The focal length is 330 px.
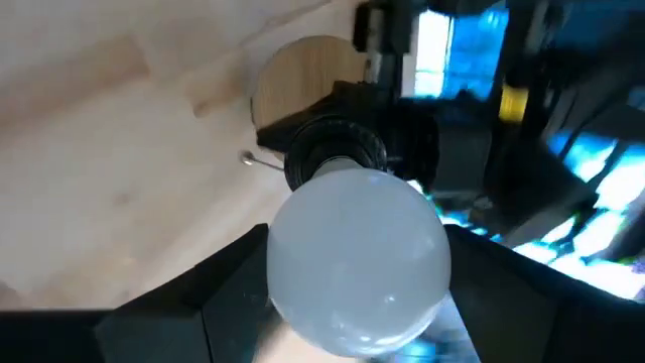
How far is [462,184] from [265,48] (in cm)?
25.0

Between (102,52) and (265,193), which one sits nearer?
(102,52)

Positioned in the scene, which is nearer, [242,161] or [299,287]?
[299,287]

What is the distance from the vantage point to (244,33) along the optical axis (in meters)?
0.318

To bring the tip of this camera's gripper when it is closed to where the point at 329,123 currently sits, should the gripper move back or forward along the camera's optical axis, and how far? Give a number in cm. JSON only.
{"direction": "forward", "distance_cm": 11.2}

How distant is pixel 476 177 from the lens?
0.202 metres

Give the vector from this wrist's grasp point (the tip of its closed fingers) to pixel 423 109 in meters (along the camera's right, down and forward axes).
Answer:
(0.054, -0.068, 0.112)

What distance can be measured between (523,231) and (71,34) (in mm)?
337

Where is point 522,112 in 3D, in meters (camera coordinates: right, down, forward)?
(0.152, -0.056, 0.255)

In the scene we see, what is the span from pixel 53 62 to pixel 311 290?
234 mm

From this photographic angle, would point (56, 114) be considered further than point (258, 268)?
Yes

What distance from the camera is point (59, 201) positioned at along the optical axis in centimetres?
23.0

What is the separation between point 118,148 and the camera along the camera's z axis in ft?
0.827

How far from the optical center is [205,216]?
338 mm

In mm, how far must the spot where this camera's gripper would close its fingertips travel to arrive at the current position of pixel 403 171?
139

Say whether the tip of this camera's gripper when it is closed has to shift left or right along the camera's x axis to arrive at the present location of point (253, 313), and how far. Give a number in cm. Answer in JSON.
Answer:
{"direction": "left", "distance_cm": 3.0}

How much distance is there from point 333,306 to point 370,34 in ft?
0.660

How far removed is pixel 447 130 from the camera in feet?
0.659

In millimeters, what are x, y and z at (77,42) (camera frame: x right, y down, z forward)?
(-166, -93, 214)

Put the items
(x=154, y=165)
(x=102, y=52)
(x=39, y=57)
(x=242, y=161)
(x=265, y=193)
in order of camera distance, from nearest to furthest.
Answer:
(x=39, y=57)
(x=102, y=52)
(x=154, y=165)
(x=242, y=161)
(x=265, y=193)

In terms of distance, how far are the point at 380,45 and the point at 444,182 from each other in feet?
0.333

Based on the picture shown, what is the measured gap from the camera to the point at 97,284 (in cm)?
26.7

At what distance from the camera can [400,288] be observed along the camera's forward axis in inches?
3.42

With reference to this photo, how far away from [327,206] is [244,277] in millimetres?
29

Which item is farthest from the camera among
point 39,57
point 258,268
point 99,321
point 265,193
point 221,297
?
point 265,193

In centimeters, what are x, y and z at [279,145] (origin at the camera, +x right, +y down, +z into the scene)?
(-3.3, -2.5, 22.0)

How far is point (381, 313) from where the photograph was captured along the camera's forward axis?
0.087 meters
